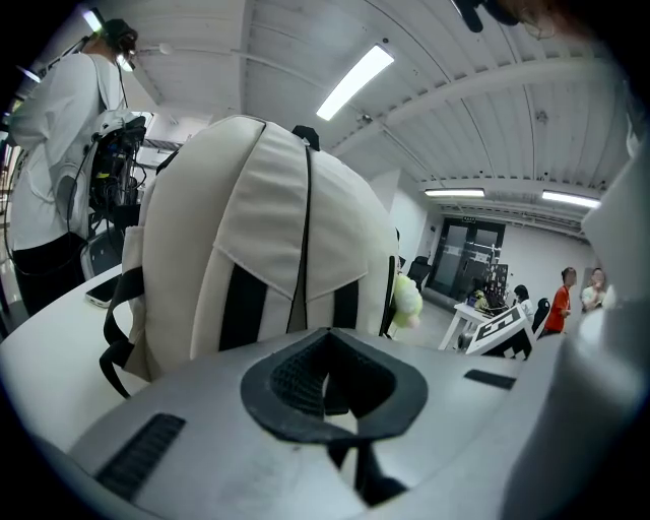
From this vantage point, how far off is pixel (377,159)? Measure in feet. Reply in plain English.
Relative to the camera, pixel (377,159) sits at a depth of 9.4 feet.
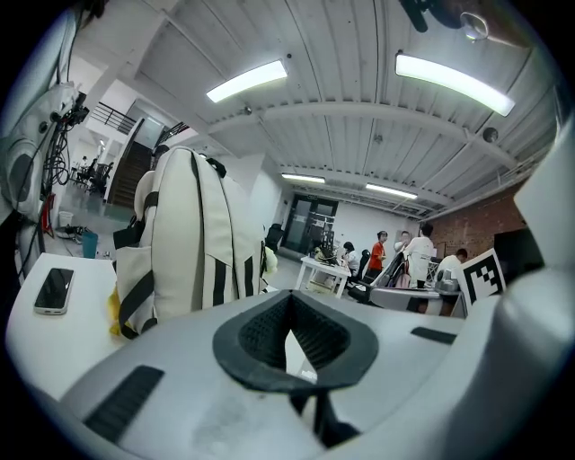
From this vantage point, how far off is pixel (286,252)? Measure in feet. Reply in plain English.
Relative to the camera, pixel (286,252) sits at a depth of 15.7 feet.
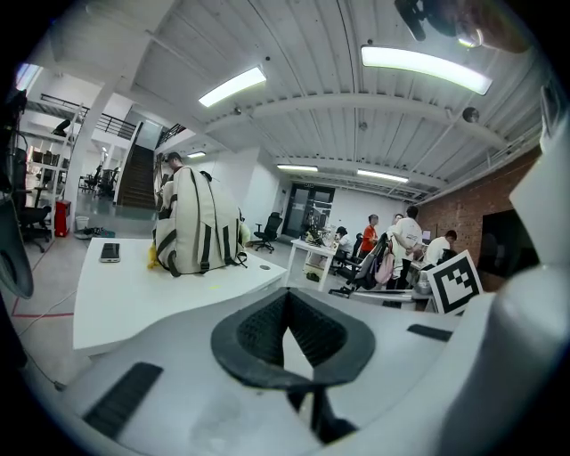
From this vantage point, how far off is pixel (289,190)? Measure in feet. Reply in plain English.
Relative to the camera, pixel (289,190) sits at a depth of 16.8 feet.
